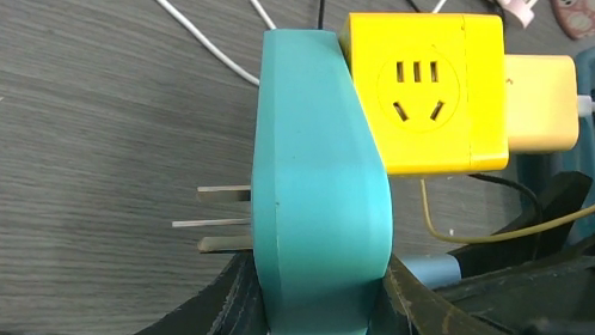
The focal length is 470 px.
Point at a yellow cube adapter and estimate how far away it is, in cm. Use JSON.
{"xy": [427, 69], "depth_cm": 16.5}
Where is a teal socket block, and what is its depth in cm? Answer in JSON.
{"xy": [323, 215], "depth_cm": 10.7}
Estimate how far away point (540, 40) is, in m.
0.545
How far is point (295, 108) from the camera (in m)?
0.132
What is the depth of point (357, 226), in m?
0.108
